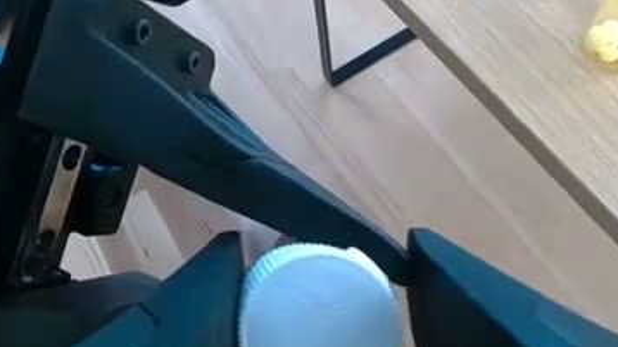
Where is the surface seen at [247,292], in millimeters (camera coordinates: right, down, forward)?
(-10, 19, 89)

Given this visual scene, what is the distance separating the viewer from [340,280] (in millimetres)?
89

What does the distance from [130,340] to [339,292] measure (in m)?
0.04

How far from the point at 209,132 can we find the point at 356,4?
34.5 centimetres

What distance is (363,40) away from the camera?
1.345 feet

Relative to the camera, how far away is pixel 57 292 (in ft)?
0.39

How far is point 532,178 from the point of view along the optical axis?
0.35 metres

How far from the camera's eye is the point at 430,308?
0.296 feet

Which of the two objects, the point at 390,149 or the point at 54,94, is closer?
the point at 54,94

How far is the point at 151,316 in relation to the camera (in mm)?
70

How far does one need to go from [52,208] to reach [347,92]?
297 mm

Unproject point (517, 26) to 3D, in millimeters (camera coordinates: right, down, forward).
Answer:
(83, -59, 226)

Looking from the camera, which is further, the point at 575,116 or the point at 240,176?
the point at 575,116

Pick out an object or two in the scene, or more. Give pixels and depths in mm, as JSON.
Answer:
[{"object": "white-capped bottle", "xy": [316, 325], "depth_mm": 89}]

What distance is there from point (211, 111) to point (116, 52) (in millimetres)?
24

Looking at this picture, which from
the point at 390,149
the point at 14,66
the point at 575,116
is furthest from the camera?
the point at 390,149

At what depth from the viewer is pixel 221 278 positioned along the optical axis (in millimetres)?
83

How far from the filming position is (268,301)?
8.8 centimetres
